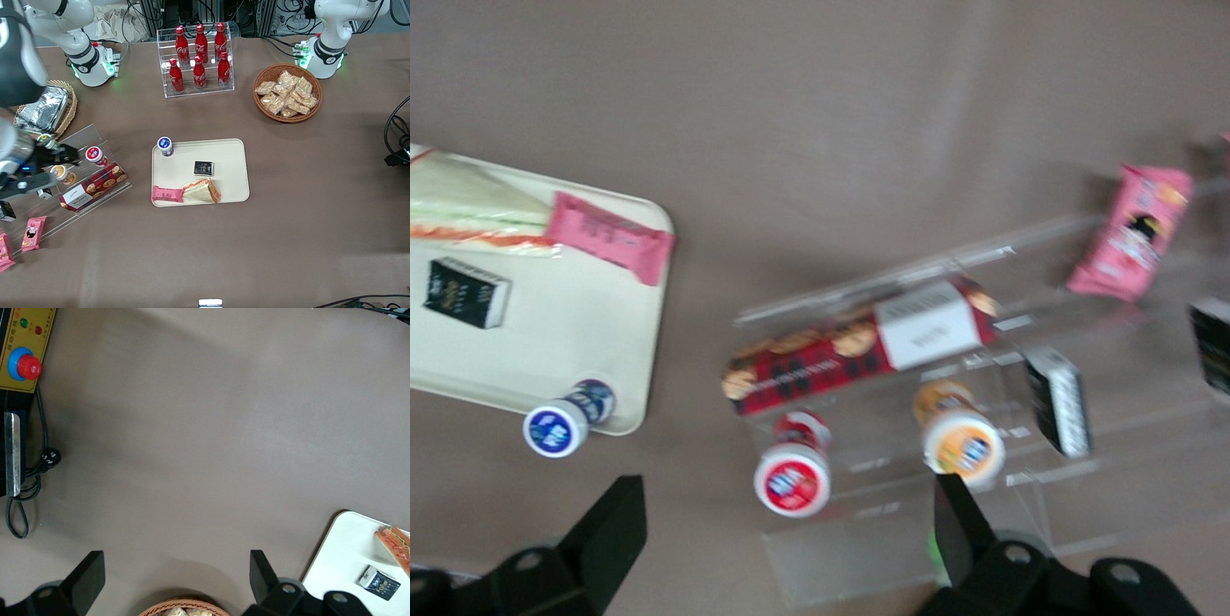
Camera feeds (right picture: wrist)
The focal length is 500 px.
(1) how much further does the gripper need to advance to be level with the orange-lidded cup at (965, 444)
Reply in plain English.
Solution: In the pointing direction, the distance still to close between the jaws and the orange-lidded cup at (965, 444) is 20.3 cm.
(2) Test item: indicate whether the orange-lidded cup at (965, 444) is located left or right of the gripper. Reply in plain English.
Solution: Relative to the end effector, the orange-lidded cup at (965, 444) falls on the right.
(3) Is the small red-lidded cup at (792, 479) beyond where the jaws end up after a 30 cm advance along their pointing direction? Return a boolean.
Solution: False
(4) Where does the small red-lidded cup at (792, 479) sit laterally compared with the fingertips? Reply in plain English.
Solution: The TCP must translate sideways to align with the small red-lidded cup at (792, 479), by 1.7 cm left.
